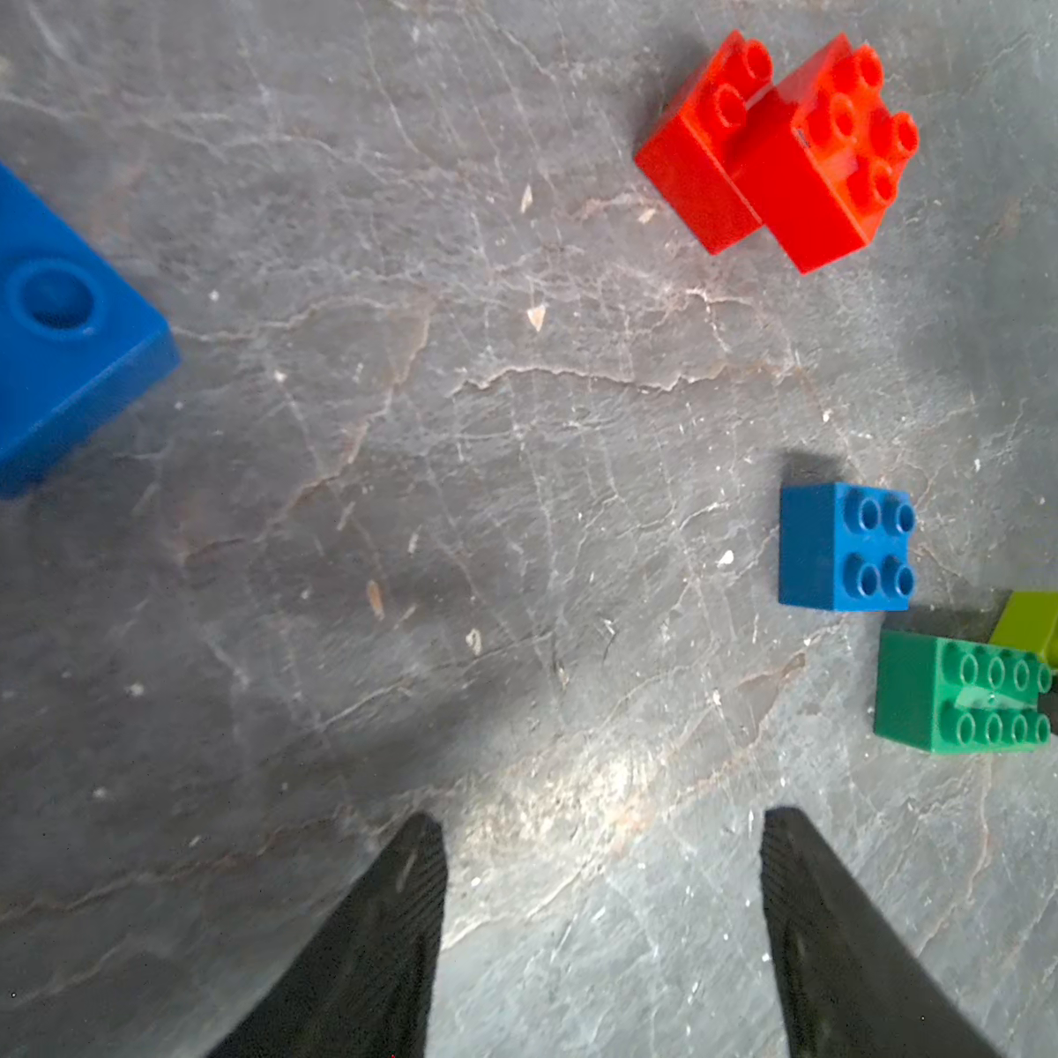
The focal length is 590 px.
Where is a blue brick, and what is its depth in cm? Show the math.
Pixel: (848, 526)
Edges: (779, 546), (908, 548)
Apparent size = √((908 − 779)² + (548 − 546)²) = 129 px
Real size ≈ 3.6 cm
Depth = focal length × real size ÷ apparent size = 590 × 3.6 ÷ 129 = 16.5 cm
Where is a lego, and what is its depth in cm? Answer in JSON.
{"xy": [959, 692], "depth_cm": 18.0}
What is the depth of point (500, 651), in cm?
12.5
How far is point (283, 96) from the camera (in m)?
0.107
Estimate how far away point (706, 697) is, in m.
0.154
